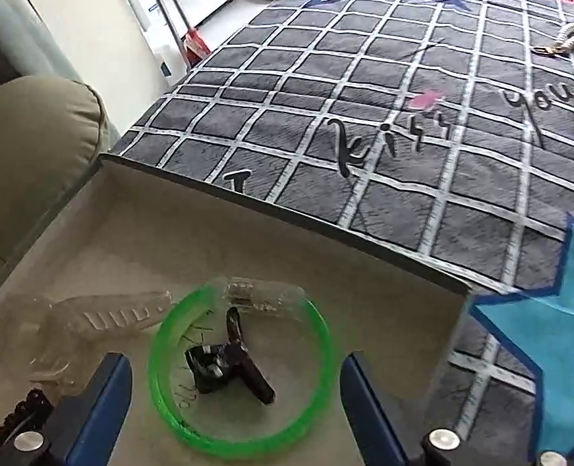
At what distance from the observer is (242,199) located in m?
0.174

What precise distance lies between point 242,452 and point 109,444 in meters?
0.061

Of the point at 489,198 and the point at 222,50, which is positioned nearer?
the point at 489,198

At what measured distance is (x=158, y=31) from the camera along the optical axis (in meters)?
1.152

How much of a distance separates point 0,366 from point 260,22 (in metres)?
0.356

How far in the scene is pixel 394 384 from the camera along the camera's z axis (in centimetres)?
14.6

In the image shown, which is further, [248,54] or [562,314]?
[248,54]

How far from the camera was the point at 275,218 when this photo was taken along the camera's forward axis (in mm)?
168

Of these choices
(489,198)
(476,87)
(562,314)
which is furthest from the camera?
(476,87)

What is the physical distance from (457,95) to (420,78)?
30 mm

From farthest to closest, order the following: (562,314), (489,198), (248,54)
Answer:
(248,54) → (489,198) → (562,314)

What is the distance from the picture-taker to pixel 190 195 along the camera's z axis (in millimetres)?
189

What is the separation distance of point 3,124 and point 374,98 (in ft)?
1.663

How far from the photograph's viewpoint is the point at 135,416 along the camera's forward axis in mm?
154

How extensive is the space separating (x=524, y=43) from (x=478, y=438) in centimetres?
30.3

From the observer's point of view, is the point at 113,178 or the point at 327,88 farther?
the point at 327,88

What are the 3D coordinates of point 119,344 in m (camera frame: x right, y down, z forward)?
(-0.078, 0.053, 0.175)

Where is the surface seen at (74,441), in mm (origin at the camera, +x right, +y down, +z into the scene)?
(-43, 44, 68)

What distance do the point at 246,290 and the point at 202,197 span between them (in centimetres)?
5.1

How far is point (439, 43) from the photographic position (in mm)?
280

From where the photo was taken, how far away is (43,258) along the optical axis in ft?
0.654

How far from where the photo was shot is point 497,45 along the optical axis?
0.271 meters

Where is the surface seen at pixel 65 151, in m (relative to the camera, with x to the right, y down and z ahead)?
(-0.262, -0.102, 0.428)
